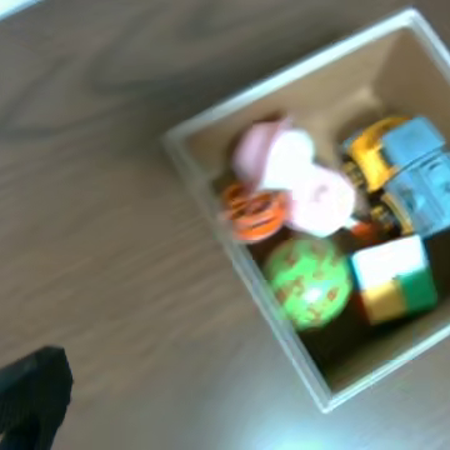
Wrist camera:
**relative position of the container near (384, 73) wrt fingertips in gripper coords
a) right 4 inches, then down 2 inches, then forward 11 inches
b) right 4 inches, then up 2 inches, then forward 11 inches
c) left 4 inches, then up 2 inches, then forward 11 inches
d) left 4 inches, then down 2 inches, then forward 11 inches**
b

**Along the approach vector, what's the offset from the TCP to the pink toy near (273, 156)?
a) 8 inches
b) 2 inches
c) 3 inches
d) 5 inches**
a

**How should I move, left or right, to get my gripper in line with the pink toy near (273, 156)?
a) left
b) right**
b

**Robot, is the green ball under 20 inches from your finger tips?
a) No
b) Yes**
b

